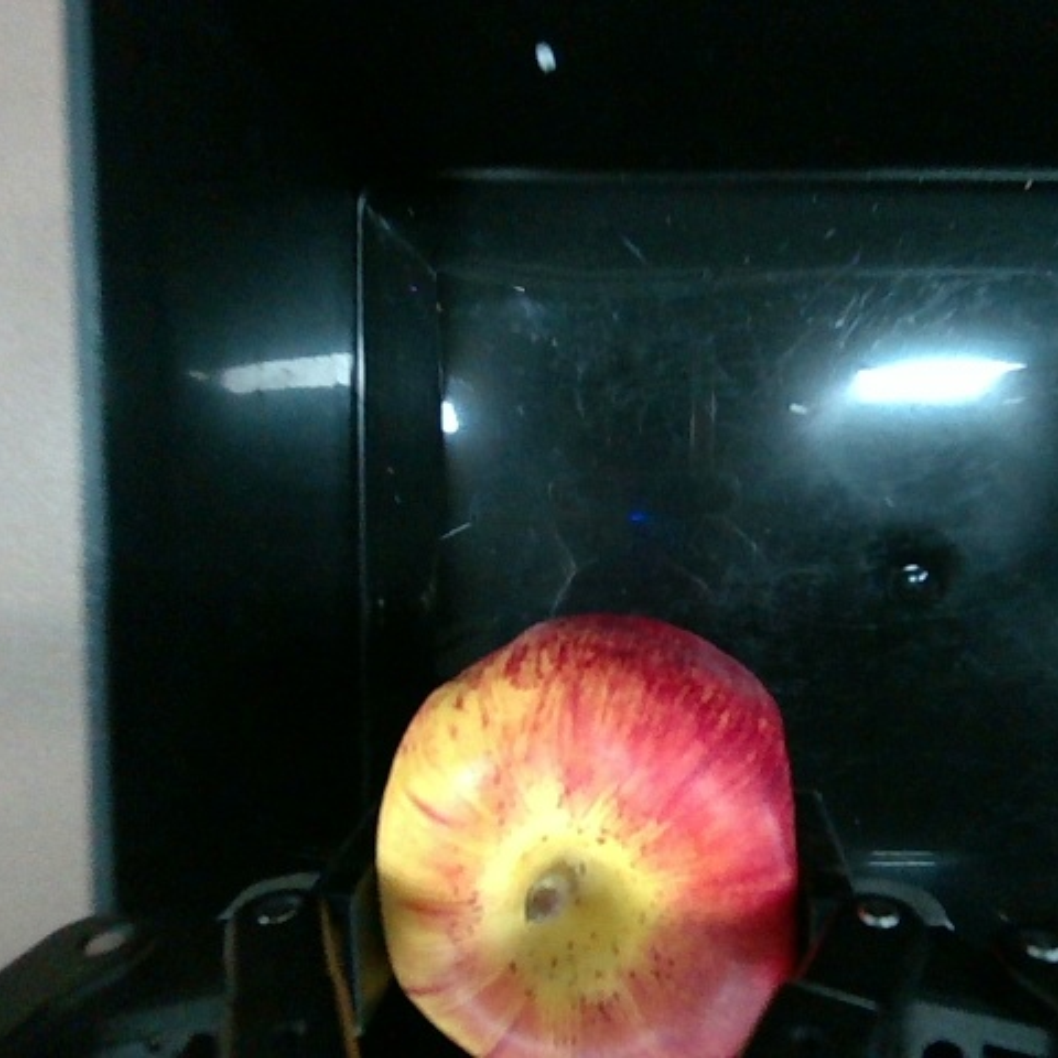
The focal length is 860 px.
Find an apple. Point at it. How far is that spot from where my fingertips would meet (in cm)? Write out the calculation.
Where the fingertips would meet: at (601, 861), depth ~ 16.4 cm
Apple: at (587, 858), depth ~ 11.9 cm
Forward = object depth - fingertip depth = 11.9 - 16.4 = -4.5 cm
Right of the fingertips ~ 0.1 cm
Down from the fingertips ~ -1.7 cm
Straight-line distance = sqrt(forward**2 + right**2 + down**2) = sqrt((-4.5)**2 + 0.1**2 + (-1.7)**2) = 4.8 cm
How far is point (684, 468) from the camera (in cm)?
22.8
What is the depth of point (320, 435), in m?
0.21
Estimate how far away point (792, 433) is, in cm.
22.7
